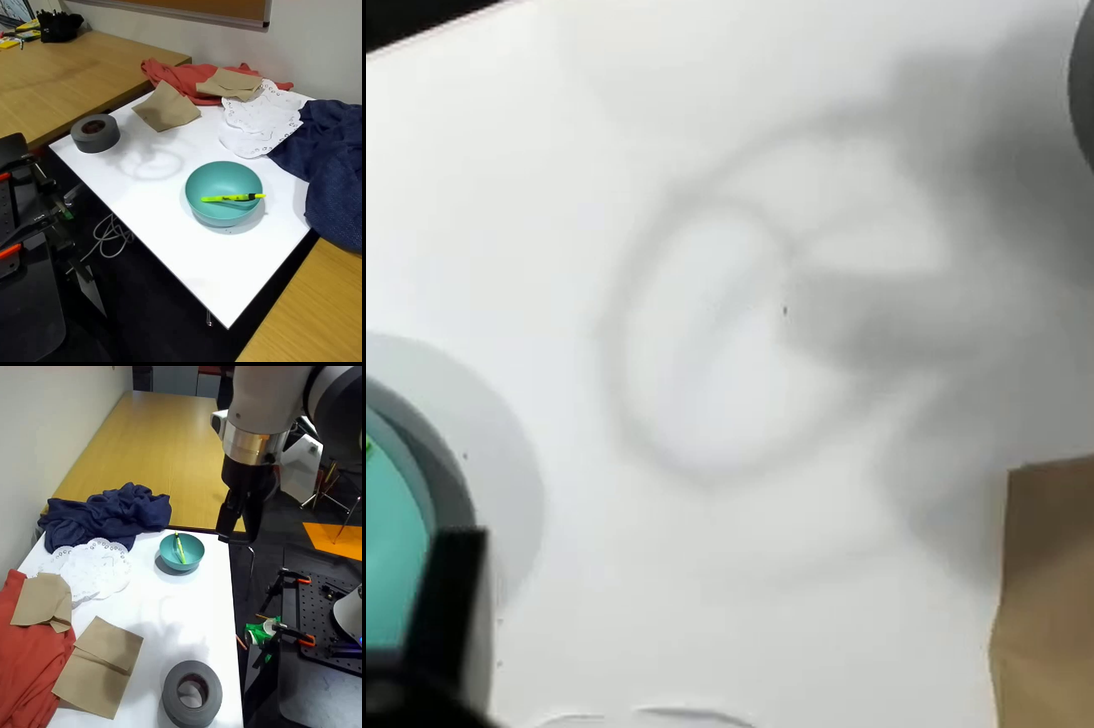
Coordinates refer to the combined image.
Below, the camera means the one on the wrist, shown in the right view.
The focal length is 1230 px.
Q: Distance of pixel (776, 308) from the lens? [mm]
A: 586 millimetres
Q: I want to know how far pixel (1037, 669) is from the camera. [mm]
A: 640 millimetres
Q: Let me know the depth of pixel (777, 683). [mm]
A: 645 millimetres
Q: Depth of pixel (854, 544) from the viewer? [mm]
A: 621 millimetres
Q: Can you measure pixel (891, 227) to pixel (854, 544)? [mm]
A: 159 millimetres
Q: how far away is pixel (615, 171) from the camera in this shot
[mm]
A: 567 millimetres
